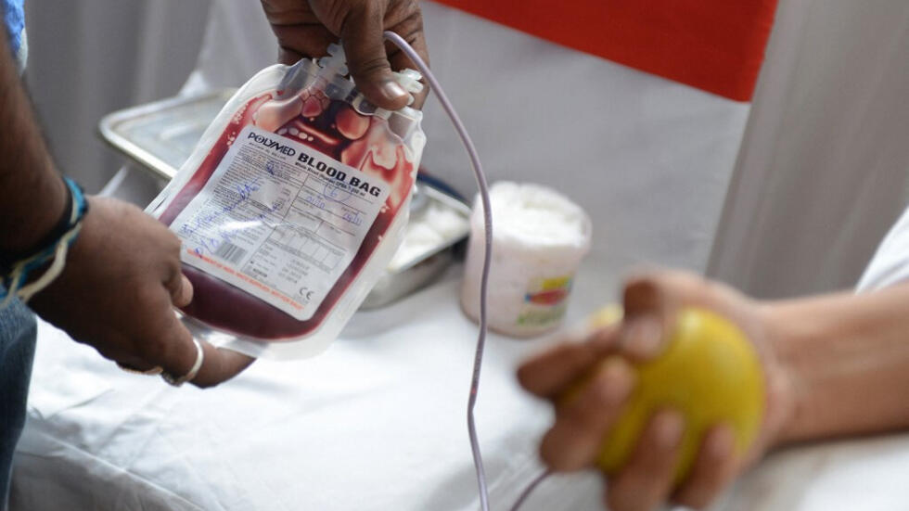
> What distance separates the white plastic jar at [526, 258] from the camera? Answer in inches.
Estimated at 31.7 in.
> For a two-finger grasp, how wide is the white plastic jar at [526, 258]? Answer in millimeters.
I'd say 101 mm.
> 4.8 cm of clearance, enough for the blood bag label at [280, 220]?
No
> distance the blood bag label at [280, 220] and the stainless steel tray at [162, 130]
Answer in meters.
Close to 0.319 m.
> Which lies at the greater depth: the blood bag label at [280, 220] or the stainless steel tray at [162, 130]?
It would be the stainless steel tray.
